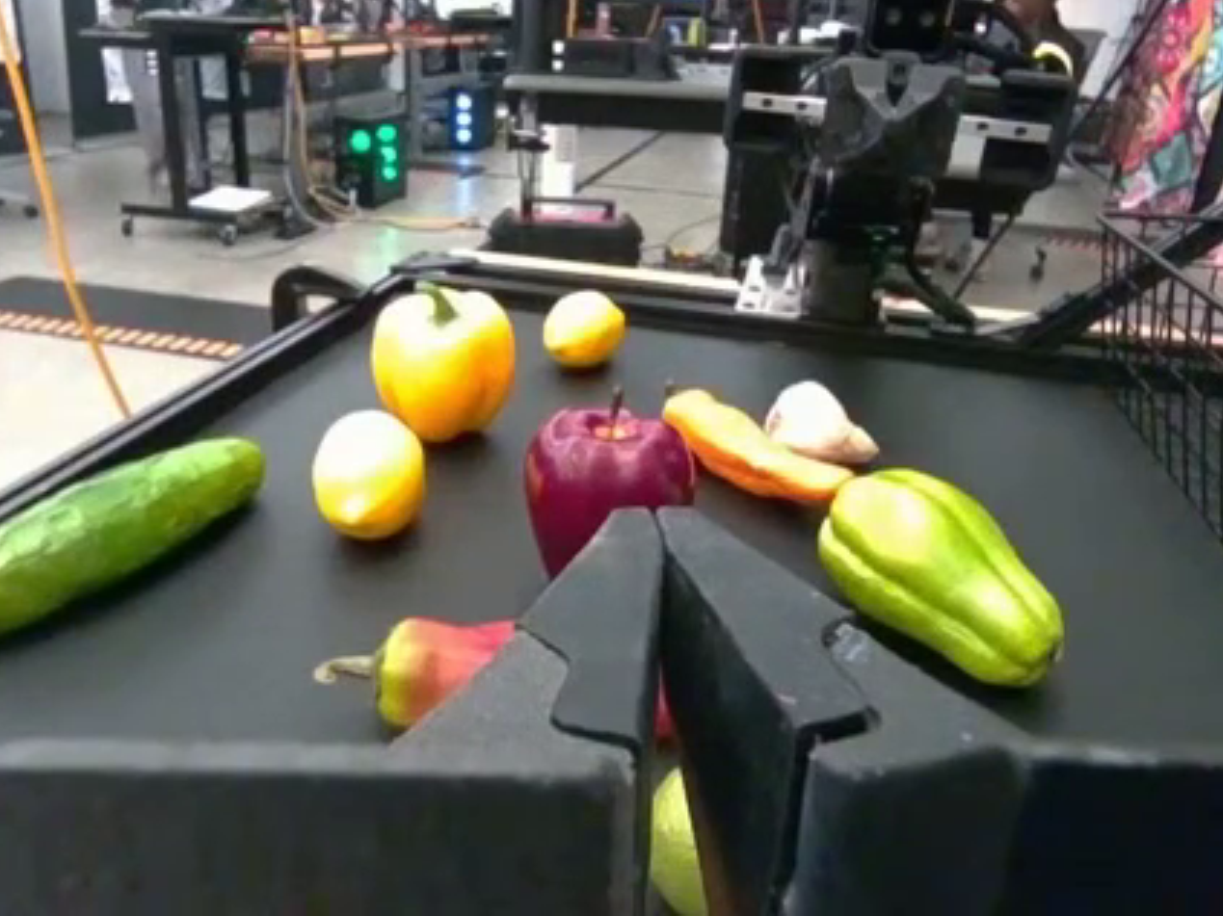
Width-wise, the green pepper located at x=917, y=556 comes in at 6 cm.
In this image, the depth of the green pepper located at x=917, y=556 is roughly 37 cm.
